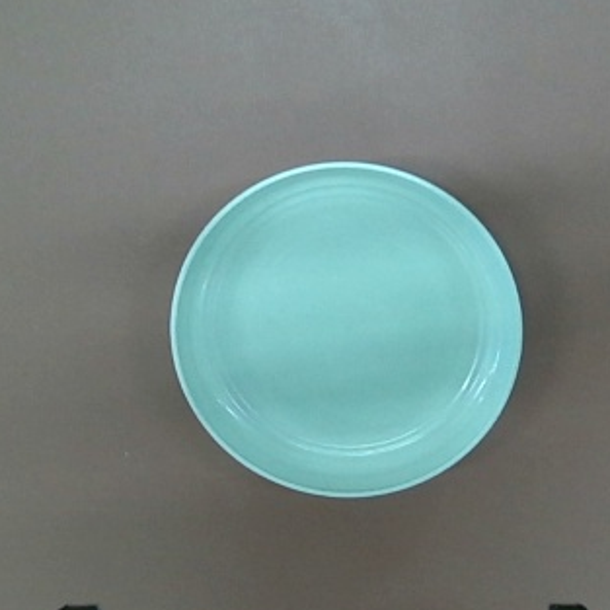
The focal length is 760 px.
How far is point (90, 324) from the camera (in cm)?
44.4
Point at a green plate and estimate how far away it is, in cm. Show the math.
Location: (343, 326)
Edge pixels: (172, 329), (521, 329)
Size in the image = 521 - 172 = 349 px
Physical size ≈ 19.5 cm
Distance = focal length · physical size / size in the image = 760 · 19.5 / 349 = 42.5 cm
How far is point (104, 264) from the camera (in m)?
0.43
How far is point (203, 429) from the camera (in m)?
0.47
